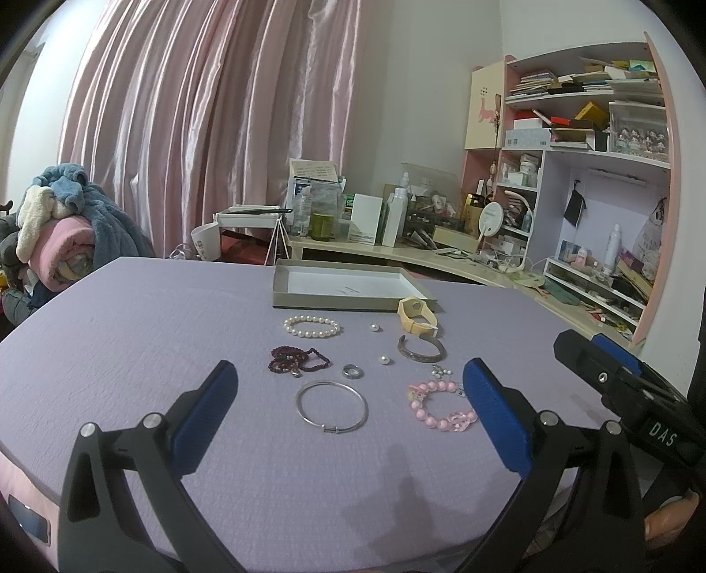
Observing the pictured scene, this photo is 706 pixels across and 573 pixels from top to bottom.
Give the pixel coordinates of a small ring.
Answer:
[352,371]

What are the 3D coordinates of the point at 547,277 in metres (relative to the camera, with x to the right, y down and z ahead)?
(0.790, -0.045, 0.890)

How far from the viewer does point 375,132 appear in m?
1.18

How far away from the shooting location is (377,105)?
3.700 feet

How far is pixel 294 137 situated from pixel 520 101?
1.11 metres

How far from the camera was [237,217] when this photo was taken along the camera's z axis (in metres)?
0.79

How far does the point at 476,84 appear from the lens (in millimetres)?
1112

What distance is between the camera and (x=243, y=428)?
204 millimetres

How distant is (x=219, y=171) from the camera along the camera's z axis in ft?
3.42

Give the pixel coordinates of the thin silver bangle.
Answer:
(332, 404)

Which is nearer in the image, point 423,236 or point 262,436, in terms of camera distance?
point 262,436

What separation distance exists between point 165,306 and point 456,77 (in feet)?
5.66

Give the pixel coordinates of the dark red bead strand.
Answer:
[296, 359]

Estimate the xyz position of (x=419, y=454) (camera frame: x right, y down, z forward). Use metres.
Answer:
(0.061, 0.149, 0.205)

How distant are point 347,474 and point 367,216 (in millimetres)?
932

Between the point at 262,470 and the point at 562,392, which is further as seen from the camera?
the point at 562,392

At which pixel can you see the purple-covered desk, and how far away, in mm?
(132, 317), 313 mm

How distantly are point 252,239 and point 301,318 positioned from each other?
736 mm

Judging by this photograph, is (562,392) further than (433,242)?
No

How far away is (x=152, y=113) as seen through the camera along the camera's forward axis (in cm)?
79.8

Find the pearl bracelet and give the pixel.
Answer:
[313,327]

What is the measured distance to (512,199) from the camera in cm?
113.2
